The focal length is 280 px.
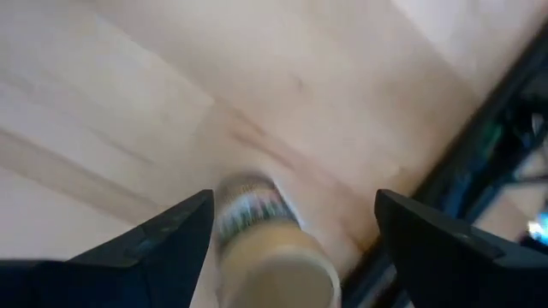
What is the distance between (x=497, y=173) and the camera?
266 millimetres

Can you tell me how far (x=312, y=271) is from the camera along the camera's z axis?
5.27 inches

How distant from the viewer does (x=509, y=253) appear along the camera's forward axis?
6.2cm

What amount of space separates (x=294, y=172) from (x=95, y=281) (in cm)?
20.0

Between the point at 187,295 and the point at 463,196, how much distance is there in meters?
0.286

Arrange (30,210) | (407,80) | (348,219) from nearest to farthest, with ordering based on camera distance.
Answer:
(30,210) → (407,80) → (348,219)

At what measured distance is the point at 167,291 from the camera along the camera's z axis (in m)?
0.066

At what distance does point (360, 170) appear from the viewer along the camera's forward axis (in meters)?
0.253

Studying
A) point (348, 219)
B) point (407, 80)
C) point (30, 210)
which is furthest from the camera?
point (348, 219)

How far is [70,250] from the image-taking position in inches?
8.30

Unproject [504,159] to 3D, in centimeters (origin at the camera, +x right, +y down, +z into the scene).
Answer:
(22.3, 0.5, 26.5)

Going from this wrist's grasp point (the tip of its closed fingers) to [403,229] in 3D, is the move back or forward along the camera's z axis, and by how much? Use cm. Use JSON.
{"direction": "back", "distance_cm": 1.9}

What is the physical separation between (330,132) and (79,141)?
0.612ft

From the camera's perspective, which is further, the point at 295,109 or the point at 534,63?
the point at 534,63

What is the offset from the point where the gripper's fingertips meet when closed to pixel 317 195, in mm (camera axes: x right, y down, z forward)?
(29, 18, 140)

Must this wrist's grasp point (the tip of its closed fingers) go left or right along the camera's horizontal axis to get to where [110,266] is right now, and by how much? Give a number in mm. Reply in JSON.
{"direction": "left", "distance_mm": 38}

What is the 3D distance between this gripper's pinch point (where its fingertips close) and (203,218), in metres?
0.039

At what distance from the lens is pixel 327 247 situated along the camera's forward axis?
270 millimetres

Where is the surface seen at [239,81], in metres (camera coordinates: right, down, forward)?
(-0.025, -0.053, 0.204)

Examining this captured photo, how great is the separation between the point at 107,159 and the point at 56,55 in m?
0.073

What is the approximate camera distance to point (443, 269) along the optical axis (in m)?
0.074

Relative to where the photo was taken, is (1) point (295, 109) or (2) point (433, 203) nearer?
(1) point (295, 109)

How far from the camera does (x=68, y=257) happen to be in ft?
0.696

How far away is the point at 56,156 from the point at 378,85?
0.248 meters

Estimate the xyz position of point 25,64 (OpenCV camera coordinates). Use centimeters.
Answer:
(-15.3, -5.5, 17.0)

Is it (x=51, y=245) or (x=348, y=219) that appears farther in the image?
(x=348, y=219)
